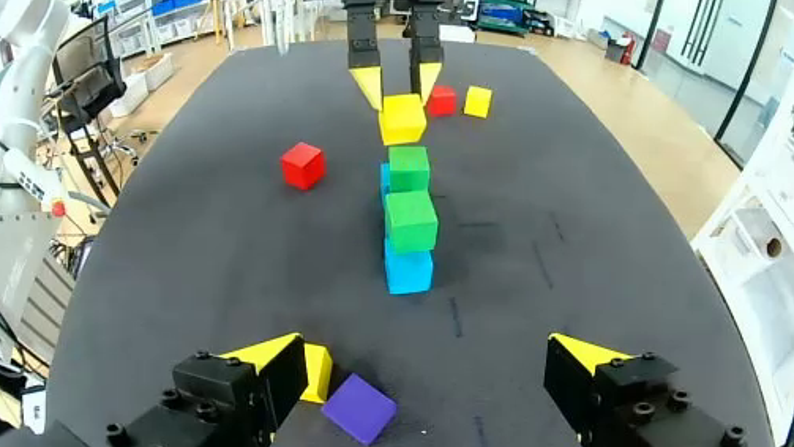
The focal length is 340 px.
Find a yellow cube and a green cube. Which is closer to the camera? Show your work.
Yellow cube: pixel (401, 119), depth ≈ 24.5 cm
Green cube: pixel (412, 221), depth ≈ 21.1 cm
Depths: 21.1 < 24.5
Closer: green cube
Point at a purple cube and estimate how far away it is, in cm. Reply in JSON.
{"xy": [359, 408], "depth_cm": 15.4}
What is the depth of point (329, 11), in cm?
313.7
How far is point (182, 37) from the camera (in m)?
2.863
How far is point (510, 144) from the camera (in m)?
0.393
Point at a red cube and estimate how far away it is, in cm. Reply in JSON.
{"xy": [303, 163], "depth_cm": 28.3}
